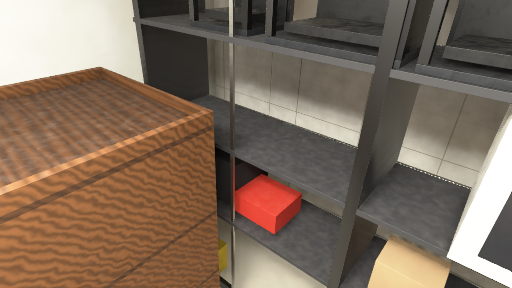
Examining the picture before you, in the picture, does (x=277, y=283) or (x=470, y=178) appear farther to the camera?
(x=277, y=283)

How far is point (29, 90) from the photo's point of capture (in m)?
1.83

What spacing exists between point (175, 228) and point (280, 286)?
55.57 inches

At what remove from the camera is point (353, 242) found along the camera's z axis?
1595mm

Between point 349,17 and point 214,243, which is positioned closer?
point 349,17

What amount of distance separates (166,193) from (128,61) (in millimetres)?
1503

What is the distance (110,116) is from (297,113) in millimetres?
1656

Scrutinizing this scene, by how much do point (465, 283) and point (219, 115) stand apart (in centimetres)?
180.9

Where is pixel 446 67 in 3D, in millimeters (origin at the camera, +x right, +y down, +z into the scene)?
(624, -251, 1031)

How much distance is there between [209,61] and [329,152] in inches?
72.76

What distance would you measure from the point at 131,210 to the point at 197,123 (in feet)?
1.57

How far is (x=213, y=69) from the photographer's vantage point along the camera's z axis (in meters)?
3.28

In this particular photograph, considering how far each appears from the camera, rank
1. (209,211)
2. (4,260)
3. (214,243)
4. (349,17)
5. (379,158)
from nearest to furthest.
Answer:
(4,260), (379,158), (349,17), (209,211), (214,243)

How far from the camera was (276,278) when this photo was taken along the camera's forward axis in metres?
2.69

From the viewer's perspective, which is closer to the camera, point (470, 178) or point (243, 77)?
point (470, 178)

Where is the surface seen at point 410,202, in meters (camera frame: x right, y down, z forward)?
(0.723, 0.274, 1.473)

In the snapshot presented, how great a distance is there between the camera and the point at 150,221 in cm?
145.7

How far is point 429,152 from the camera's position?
221.1 cm

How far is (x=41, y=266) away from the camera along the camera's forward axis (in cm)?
111.6

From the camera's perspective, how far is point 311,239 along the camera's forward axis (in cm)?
200.0

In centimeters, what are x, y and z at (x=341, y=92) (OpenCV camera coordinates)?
(67.3, -40.5, 247.5)

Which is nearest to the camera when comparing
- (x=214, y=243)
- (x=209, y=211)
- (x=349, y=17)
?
(x=349, y=17)

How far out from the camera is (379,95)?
3.823 feet
